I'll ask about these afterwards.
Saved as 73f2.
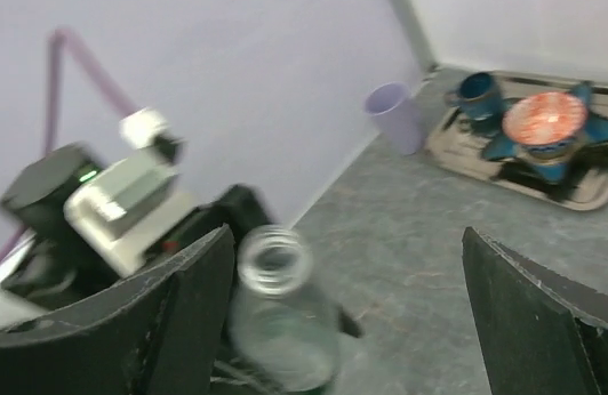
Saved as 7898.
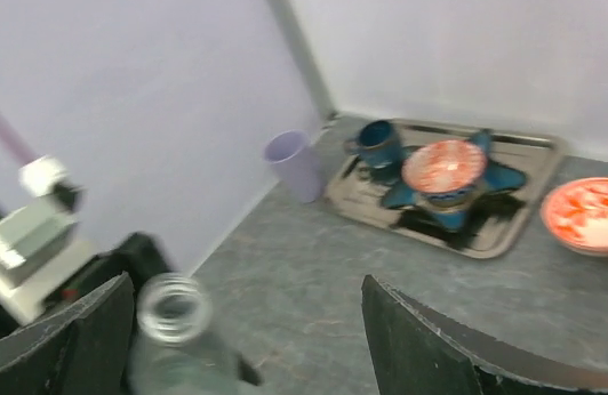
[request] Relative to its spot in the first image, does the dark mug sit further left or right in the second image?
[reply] left
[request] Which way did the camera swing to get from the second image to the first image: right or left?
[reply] left
